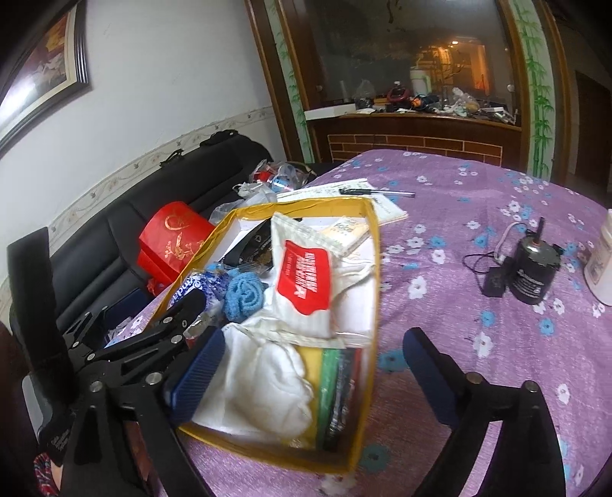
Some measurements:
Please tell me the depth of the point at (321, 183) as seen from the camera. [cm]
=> 47.7 cm
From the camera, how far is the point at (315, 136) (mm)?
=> 1322 mm
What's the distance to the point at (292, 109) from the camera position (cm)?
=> 139.1 cm
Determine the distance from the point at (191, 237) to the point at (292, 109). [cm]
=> 123.9 cm
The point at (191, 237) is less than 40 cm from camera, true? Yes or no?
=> no
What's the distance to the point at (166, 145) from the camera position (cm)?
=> 104.0 cm
